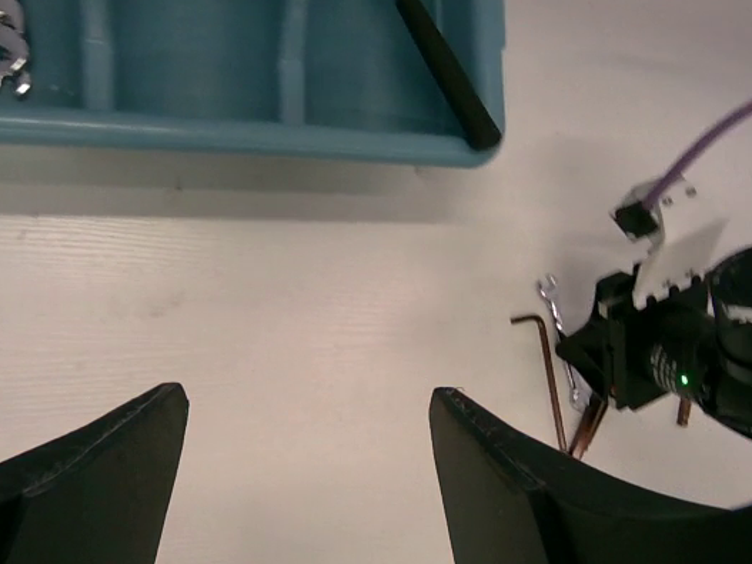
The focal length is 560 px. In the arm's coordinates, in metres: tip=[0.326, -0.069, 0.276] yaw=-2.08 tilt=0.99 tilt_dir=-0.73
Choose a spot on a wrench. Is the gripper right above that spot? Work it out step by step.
Wrench: at (580, 391)
Spot straight below the gripper: (203, 379)
Error right in the image ≈ 0.322 m
Error up in the image ≈ -0.011 m
Image right, in the arm's axes = (cos(yaw), sin(yaw)) = (cos(-2.08), sin(-2.08)) = (-0.487, -0.873)
Image up, in the arm's axes = (-sin(yaw), cos(yaw)) = (0.873, -0.487)
Move = error right * image right + error up * image up = 0.322 * (-0.487, -0.873) + (-0.011) * (0.873, -0.487) = (-0.166, -0.276) m
Target = tip + move = (0.326, -0.069) + (-0.166, -0.276) = (0.160, -0.345) m
Distance to move = sqrt((-0.166)^2 + (-0.276)^2) = 0.322 m
Lined up (within 0.02 m)? 0.322 >= 0.02, so no
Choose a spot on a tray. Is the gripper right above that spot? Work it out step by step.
Tray: at (274, 67)
Spot straight below the gripper: (203, 379)
Error right in the image ≈ 0.039 m
Error up in the image ≈ 0.215 m
Image right, in the arm's axes = (cos(yaw), sin(yaw)) = (cos(-2.08), sin(-2.08)) = (-0.487, -0.873)
Image up, in the arm's axes = (-sin(yaw), cos(yaw)) = (0.873, -0.487)
Move = error right * image right + error up * image up = 0.039 * (-0.487, -0.873) + 0.215 * (0.873, -0.487) = (0.169, -0.139) m
Target = tip + move = (0.326, -0.069) + (0.169, -0.139) = (0.495, -0.208) m
Distance to move = sqrt(0.169^2 + (-0.139)^2) = 0.219 m
Lined up (within 0.02 m)? 0.219 >= 0.02, so no
